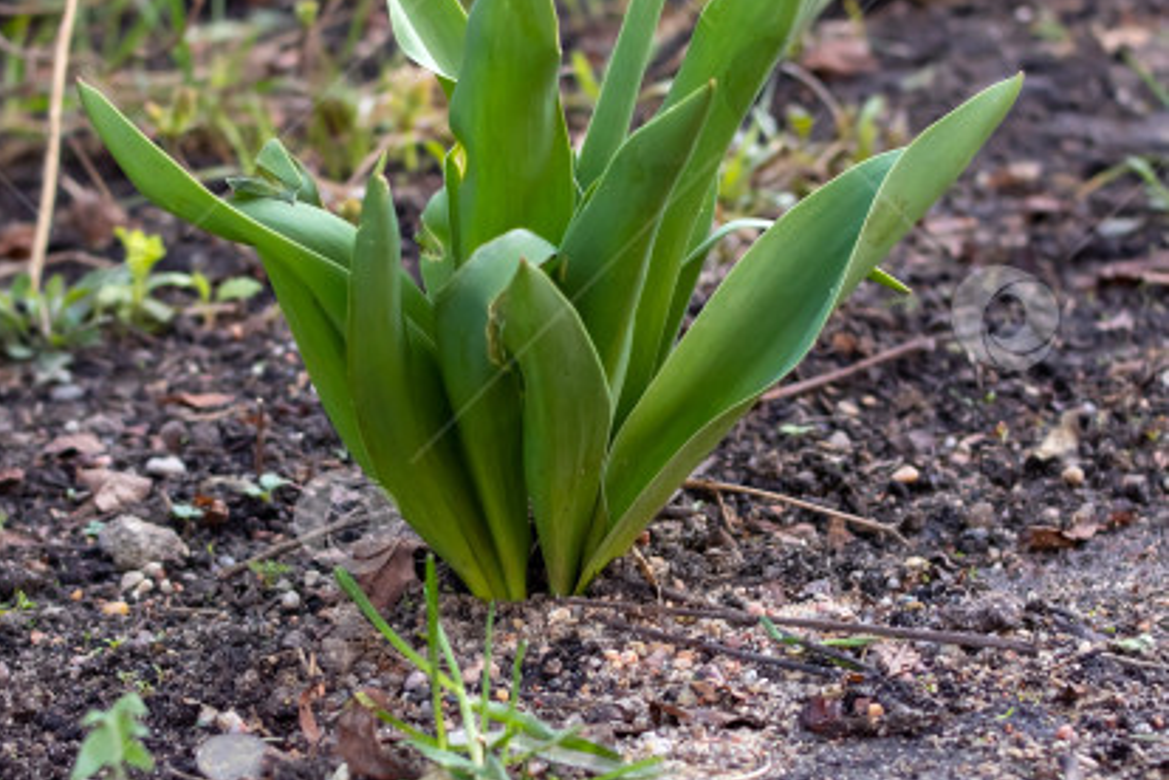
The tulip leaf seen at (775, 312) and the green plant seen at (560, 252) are 7 centimetres apart.
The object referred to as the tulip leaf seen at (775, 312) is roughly 18 centimetres long.
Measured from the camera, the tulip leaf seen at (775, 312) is 79 centimetres away.
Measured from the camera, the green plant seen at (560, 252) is 76 centimetres away.
